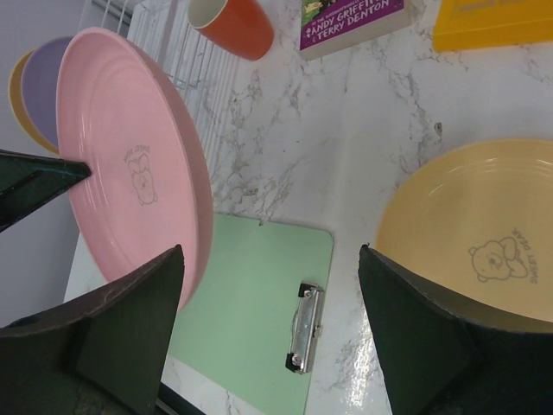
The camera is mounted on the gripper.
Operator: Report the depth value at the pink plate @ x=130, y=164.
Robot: about 258 mm
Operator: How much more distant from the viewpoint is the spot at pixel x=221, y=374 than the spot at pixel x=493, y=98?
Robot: about 126 mm
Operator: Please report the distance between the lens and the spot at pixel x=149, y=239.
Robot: about 258 mm
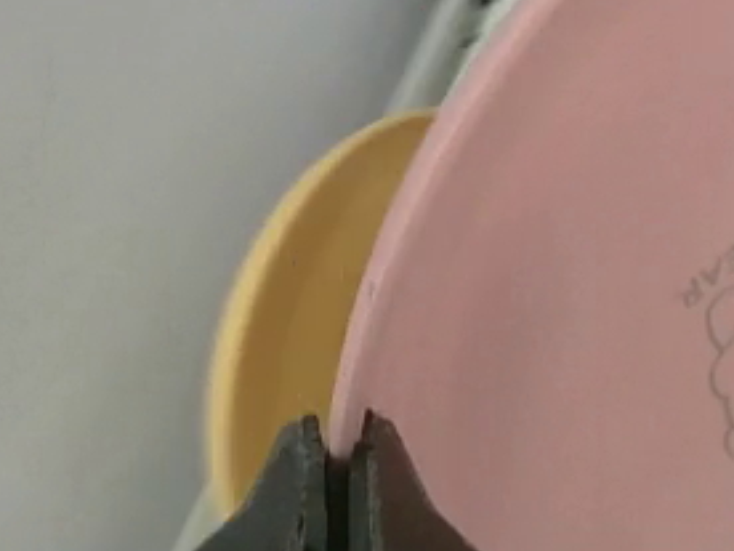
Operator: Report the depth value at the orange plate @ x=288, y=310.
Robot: about 337 mm
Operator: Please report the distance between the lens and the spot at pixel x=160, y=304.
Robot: about 501 mm
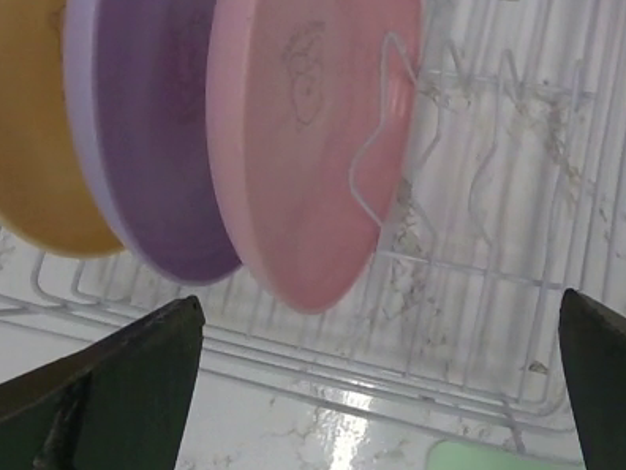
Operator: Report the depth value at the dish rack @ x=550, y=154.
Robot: about 351 mm
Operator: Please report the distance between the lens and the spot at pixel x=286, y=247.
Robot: about 243 mm
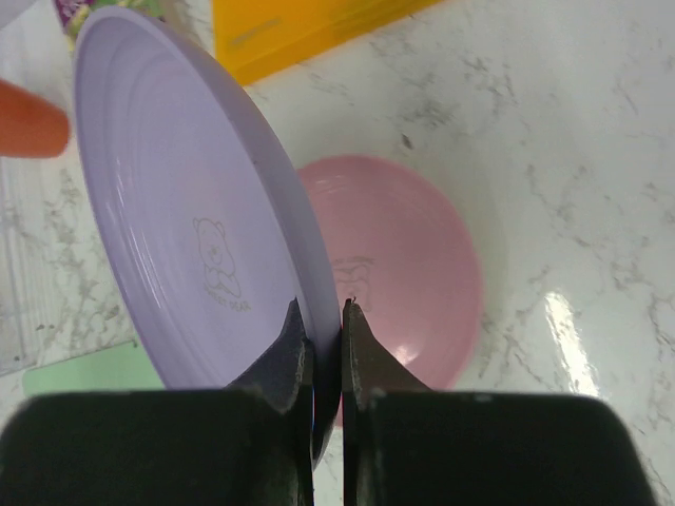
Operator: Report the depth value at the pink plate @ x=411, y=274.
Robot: about 303 mm
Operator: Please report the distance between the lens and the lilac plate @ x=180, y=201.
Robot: about 202 mm
